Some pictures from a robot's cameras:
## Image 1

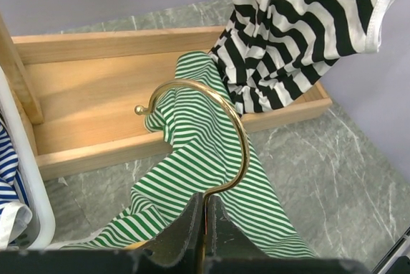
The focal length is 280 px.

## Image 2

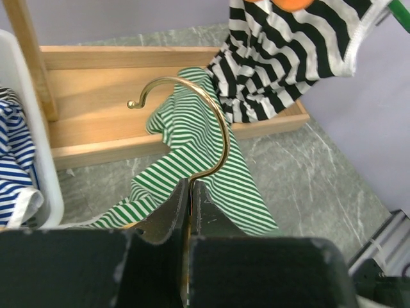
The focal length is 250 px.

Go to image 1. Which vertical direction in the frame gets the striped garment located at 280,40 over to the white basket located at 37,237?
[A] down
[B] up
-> A
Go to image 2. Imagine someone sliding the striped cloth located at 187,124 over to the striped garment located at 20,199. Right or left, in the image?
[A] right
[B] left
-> B
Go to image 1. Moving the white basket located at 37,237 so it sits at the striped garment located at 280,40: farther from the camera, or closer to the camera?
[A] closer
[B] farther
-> B
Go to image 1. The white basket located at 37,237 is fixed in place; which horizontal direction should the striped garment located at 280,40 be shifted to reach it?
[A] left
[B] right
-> A
